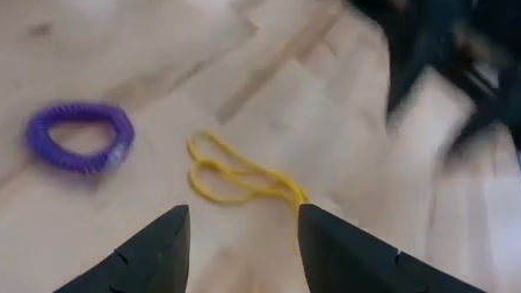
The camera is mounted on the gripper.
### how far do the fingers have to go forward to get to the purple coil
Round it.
0.08 m.

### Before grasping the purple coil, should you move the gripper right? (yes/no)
No.

